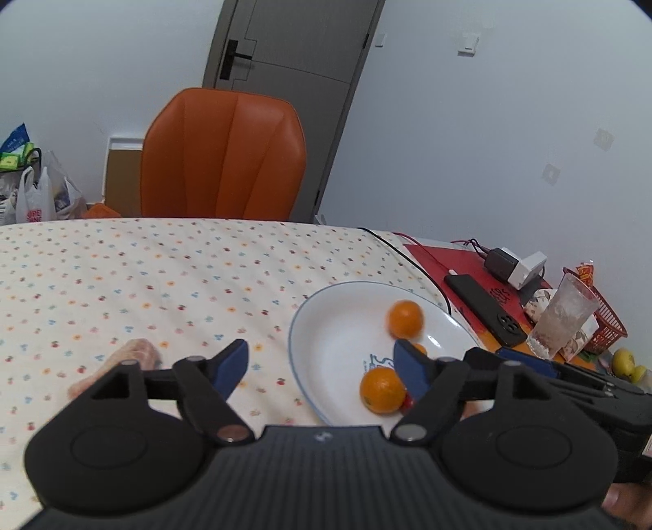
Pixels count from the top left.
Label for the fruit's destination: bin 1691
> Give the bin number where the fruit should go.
The fruit should go in bin 1691.
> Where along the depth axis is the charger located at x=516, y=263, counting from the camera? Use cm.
The charger located at x=516, y=263 sits 50.4 centimeters from the camera.
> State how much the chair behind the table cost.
Can't tell from the photo.
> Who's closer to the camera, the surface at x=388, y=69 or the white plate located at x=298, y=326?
From the camera's viewpoint, the closer of the surface at x=388, y=69 and the white plate located at x=298, y=326 is the white plate located at x=298, y=326.
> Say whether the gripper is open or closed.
Open.
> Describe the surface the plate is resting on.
A table with a dotted, cream-coloured cover.
